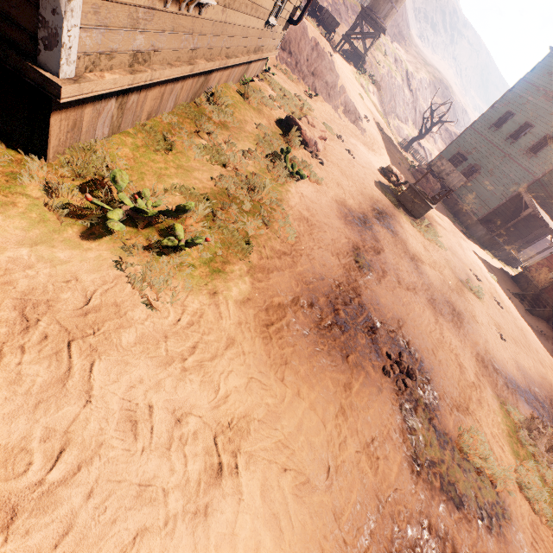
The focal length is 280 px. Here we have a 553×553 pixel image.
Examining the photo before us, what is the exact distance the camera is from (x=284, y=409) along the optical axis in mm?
2928

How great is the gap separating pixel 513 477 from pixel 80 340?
249 inches

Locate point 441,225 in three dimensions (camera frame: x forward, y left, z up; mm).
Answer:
(15562, -9313, 2845)

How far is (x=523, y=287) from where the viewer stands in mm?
18625

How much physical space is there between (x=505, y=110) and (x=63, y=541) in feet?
101

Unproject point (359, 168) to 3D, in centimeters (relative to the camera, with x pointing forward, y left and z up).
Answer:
(1220, -368, 475)

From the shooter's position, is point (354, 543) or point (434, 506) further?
point (434, 506)

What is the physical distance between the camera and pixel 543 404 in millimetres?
7633

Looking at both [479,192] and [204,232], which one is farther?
[479,192]

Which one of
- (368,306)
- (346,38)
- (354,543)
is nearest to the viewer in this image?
(354,543)

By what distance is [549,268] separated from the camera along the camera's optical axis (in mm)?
17766

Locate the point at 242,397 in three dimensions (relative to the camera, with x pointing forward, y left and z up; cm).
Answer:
(270, 33, -118)

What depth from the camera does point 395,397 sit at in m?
4.11

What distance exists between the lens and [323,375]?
354cm

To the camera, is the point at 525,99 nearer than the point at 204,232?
No

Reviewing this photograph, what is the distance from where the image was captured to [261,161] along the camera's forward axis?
245 inches

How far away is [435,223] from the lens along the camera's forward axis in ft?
49.2

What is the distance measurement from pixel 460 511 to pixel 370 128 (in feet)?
64.9

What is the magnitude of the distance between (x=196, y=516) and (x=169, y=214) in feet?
9.14

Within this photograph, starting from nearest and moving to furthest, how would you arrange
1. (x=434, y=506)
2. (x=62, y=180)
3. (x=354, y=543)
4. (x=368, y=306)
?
(x=354, y=543), (x=62, y=180), (x=434, y=506), (x=368, y=306)

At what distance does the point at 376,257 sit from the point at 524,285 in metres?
18.3

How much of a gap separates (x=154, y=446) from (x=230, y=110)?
6.90 m

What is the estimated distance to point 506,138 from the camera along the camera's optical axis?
2067 centimetres
